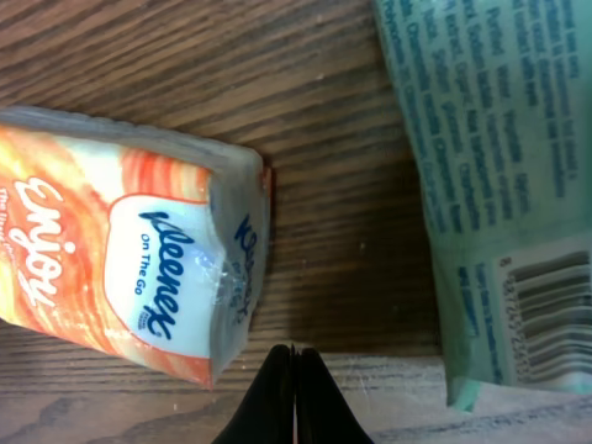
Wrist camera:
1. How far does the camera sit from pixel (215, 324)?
Roughly 8.1cm.
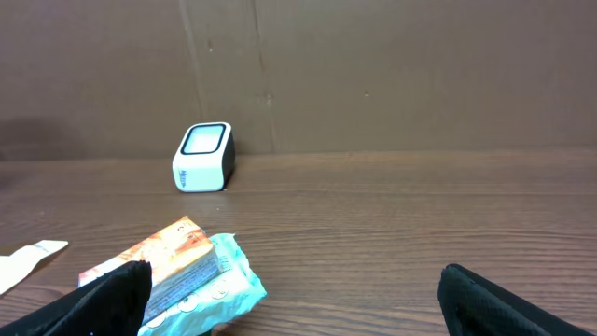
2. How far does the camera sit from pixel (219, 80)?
Roughly 60.6cm.
